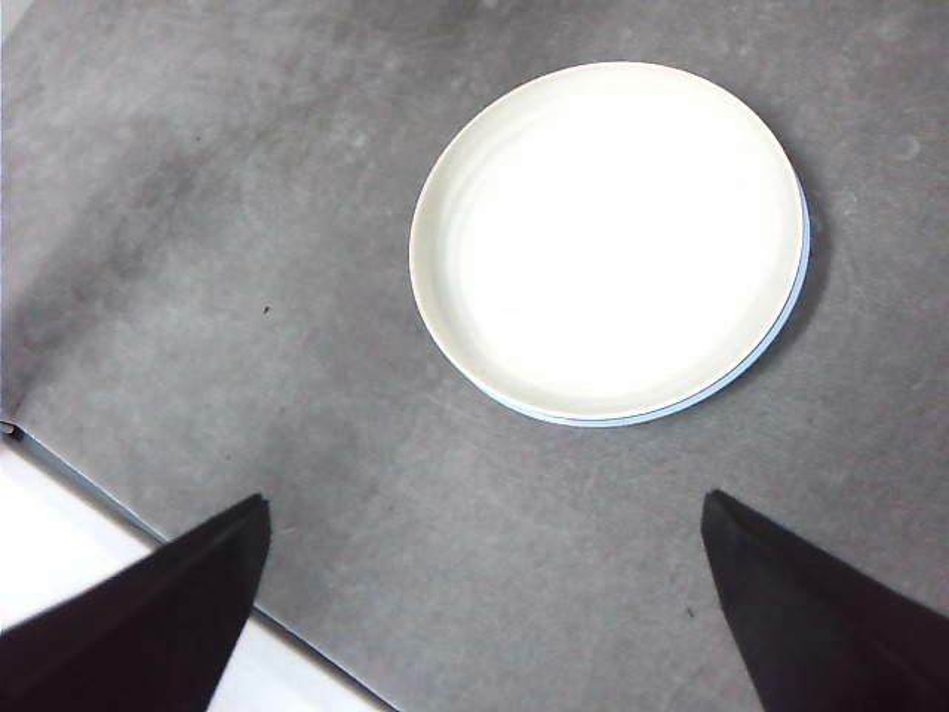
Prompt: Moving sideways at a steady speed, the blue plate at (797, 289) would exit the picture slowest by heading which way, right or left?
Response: left

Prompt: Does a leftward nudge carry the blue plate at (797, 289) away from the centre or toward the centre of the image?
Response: toward the centre

